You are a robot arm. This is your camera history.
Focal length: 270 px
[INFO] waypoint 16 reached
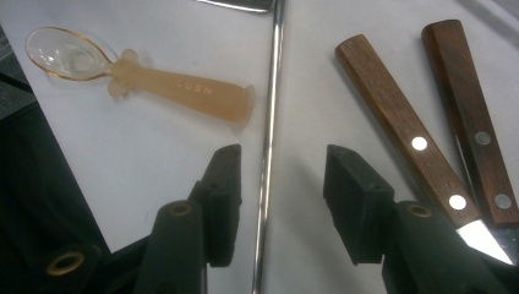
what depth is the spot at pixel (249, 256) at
12.1 centimetres.

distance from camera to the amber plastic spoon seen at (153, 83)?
13.6 centimetres.

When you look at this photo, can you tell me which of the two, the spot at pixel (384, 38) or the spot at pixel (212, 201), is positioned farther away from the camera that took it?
The spot at pixel (384, 38).

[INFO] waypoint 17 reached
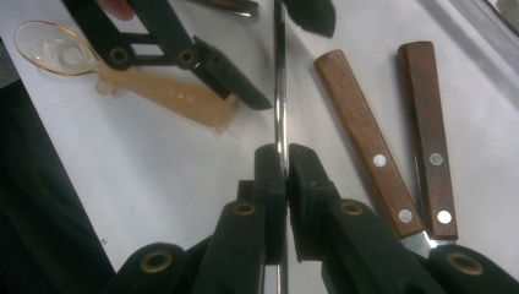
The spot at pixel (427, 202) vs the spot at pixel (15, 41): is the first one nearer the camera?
Yes.

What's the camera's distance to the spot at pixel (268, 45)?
15.2 centimetres.

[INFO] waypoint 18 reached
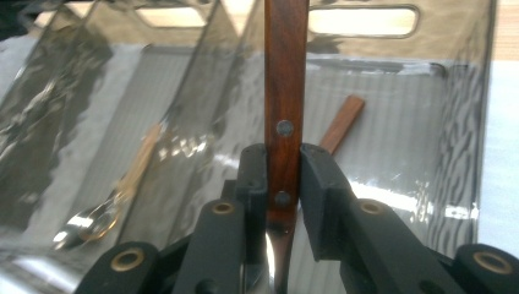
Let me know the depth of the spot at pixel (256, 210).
7.2 centimetres.

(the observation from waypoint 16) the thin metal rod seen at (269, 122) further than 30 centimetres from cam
No.

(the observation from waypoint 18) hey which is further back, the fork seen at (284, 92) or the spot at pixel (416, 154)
The spot at pixel (416, 154).

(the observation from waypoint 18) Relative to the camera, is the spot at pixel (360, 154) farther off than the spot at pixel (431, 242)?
Yes.

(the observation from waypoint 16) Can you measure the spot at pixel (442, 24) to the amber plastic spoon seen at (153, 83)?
14.5 centimetres.

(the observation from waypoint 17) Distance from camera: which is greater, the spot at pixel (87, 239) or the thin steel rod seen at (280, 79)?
The spot at pixel (87, 239).

